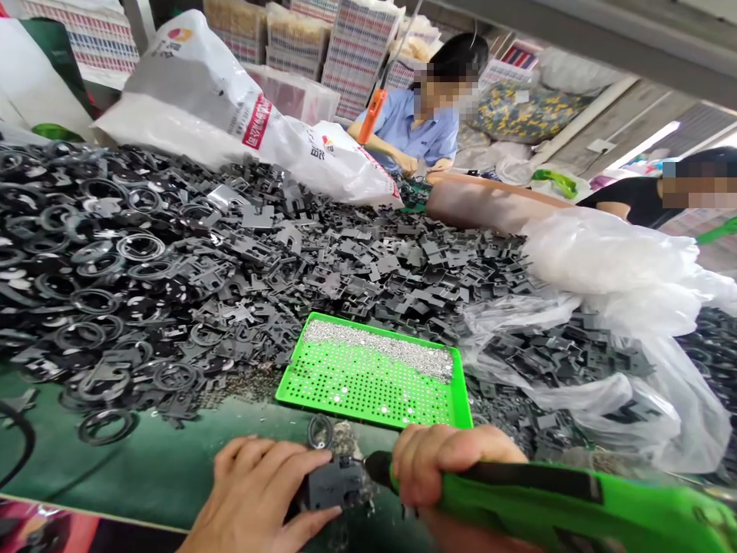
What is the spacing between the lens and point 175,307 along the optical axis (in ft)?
0.891

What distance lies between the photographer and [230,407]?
10.59 inches

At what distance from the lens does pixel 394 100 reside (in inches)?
35.72

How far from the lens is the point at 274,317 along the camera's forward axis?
0.310 m

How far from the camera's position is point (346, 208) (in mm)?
559

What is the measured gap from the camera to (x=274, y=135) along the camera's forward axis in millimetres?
437

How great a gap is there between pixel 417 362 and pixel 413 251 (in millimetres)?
228

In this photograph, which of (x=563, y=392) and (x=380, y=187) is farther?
(x=380, y=187)

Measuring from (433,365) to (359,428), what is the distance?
0.504 ft

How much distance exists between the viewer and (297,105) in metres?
1.553

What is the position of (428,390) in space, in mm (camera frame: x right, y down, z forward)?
(83, 214, 369)

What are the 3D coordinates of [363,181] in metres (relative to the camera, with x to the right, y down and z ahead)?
(-0.016, -0.316, 0.606)

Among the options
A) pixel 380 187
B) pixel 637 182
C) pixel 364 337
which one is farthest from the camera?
pixel 637 182

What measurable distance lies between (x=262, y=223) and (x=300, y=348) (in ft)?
0.764

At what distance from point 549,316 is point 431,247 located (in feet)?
0.757

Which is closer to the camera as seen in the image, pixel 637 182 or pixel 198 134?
pixel 198 134

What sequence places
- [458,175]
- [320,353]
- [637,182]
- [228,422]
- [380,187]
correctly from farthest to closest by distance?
[637,182]
[380,187]
[458,175]
[320,353]
[228,422]

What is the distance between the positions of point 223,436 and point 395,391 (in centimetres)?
21.4

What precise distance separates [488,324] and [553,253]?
202 millimetres

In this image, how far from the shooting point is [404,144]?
1049 mm

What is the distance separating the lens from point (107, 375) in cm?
21.2

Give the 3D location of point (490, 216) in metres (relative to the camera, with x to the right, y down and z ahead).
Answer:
(0.260, -0.174, 0.564)

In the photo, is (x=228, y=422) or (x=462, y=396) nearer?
(x=228, y=422)
